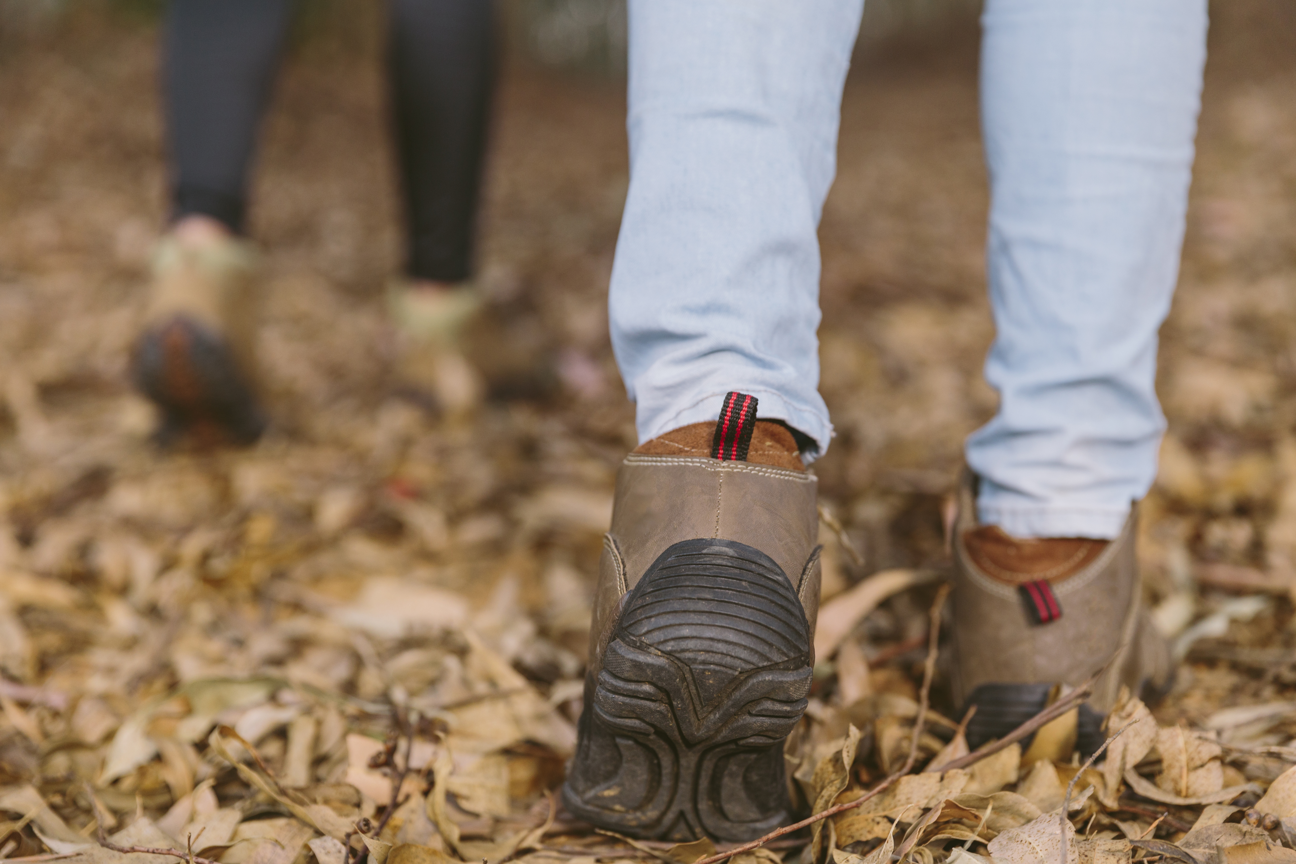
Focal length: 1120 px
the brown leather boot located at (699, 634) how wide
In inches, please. 3.4 inches.
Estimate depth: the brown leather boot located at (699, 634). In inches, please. 16.1 inches.
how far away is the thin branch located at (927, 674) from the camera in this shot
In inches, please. 20.9 inches.
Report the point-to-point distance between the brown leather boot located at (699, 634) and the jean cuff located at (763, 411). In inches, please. 3.8 inches.
